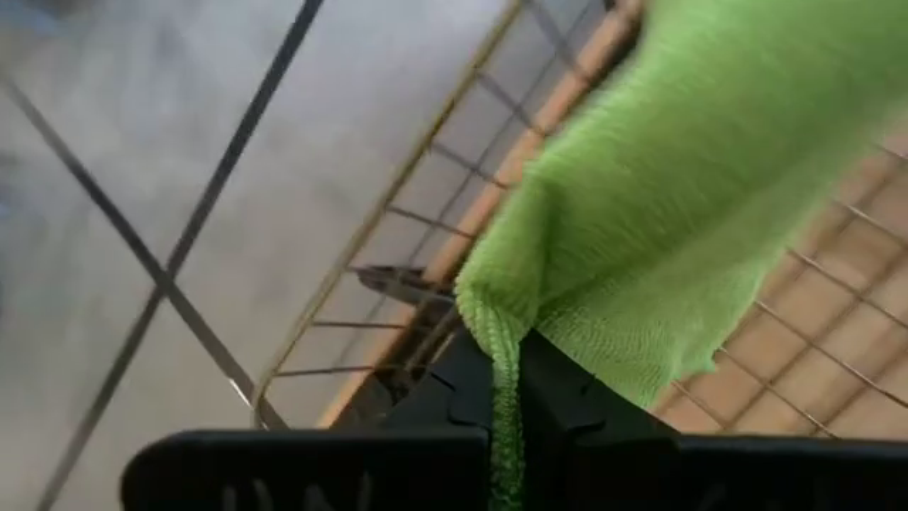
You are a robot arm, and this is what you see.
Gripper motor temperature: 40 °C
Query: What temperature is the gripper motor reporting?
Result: 40 °C
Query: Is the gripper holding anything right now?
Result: Yes, it is pinching a piece of green cloth between its jaws.
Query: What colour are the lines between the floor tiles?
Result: Dark grey or black
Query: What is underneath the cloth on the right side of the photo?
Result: A wire rack or basket
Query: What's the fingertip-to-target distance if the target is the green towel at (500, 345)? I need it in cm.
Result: Around 2.6 cm, I'd say.
